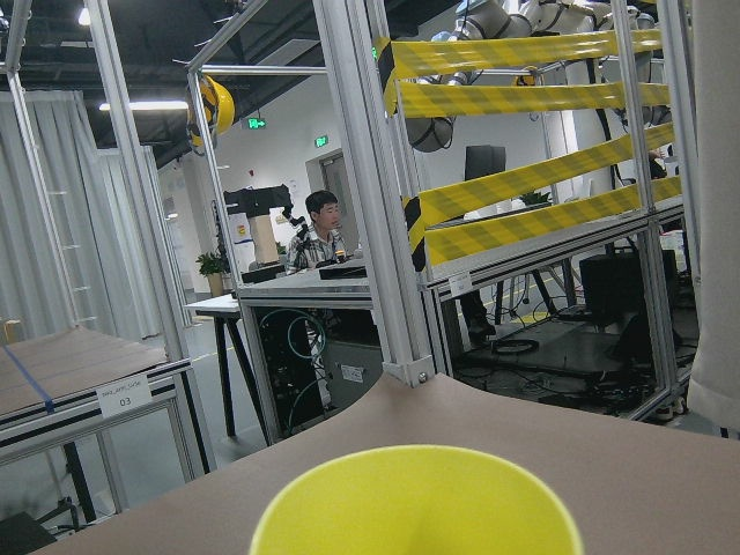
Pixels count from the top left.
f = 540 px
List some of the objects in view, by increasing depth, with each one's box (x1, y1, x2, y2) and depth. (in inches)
1. gray curtain: [688, 0, 740, 430]; 31.9 in
2. yellow caution tape: [392, 29, 661, 79]; 53.3 in
3. yellow caution tape: [398, 82, 669, 118]; 53.7 in
4. yellow caution tape: [419, 124, 673, 225]; 55.2 in
5. yellow caution tape: [426, 177, 681, 265]; 55.4 in

